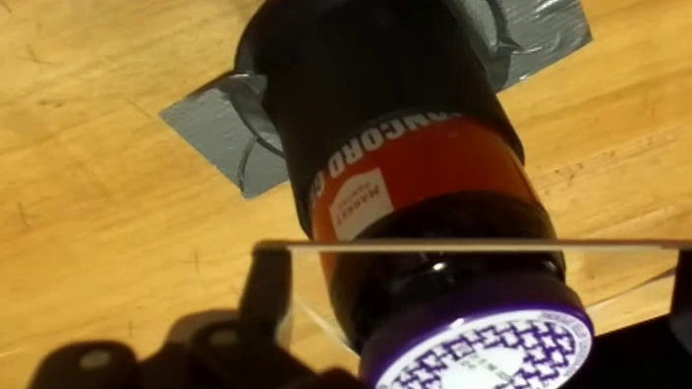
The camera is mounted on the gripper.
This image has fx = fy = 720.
Q: distance from camera to pixel (x=101, y=326)?
A: 39.4 cm
Q: distance from camera to pixel (x=492, y=194)?
A: 20.6 cm
Q: distance from camera to pixel (x=683, y=258)?
A: 15.7 cm
Q: distance from camera to pixel (x=411, y=214)?
A: 20.1 cm
Q: distance from camera to pixel (x=609, y=66)?
A: 32.0 cm
Q: distance from camera to pixel (x=477, y=112)?
A: 22.6 cm
Q: How far does pixel (x=360, y=122) lie from the point of view of this shot?
A: 22.3 cm
